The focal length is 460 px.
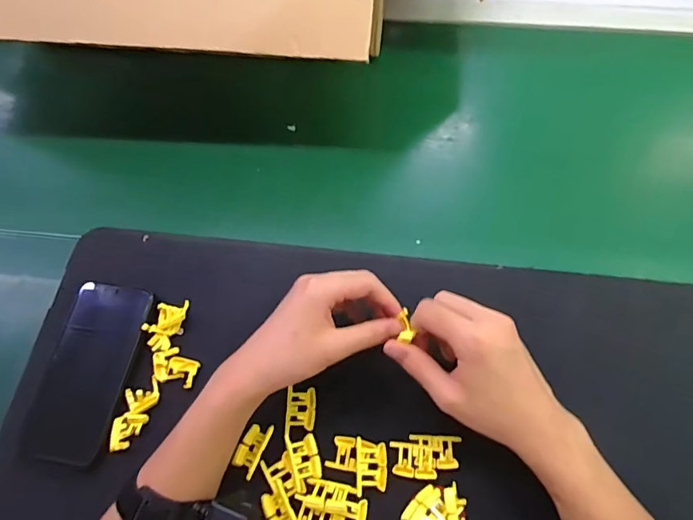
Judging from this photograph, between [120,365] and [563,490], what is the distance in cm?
38.5

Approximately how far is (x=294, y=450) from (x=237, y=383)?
0.093 meters

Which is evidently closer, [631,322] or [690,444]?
[690,444]

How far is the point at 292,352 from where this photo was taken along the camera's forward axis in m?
0.360

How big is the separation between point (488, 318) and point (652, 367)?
1.324ft

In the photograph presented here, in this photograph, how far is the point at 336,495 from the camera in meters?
0.385

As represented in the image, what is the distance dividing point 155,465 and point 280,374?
0.373ft

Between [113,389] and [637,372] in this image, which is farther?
[637,372]

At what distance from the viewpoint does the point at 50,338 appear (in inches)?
17.79

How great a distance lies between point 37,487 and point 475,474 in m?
0.387

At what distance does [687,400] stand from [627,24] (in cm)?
54.2

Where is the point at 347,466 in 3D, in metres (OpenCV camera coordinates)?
(0.001, 0.176, 0.397)

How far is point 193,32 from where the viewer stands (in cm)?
71.2

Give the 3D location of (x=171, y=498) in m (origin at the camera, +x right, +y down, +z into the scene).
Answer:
(-0.127, 0.173, 0.339)

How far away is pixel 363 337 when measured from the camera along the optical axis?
37.4cm

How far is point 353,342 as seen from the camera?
0.373 m

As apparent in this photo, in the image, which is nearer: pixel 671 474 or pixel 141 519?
pixel 141 519

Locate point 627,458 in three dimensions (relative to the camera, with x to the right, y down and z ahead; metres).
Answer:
(0.376, 0.265, 0.614)

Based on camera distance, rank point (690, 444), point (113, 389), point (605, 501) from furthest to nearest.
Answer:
point (690, 444) > point (113, 389) > point (605, 501)

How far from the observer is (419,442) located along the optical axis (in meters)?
0.400

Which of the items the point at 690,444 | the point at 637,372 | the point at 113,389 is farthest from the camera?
the point at 637,372

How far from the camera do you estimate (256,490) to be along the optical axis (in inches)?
15.28

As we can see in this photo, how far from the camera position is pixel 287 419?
0.413 metres
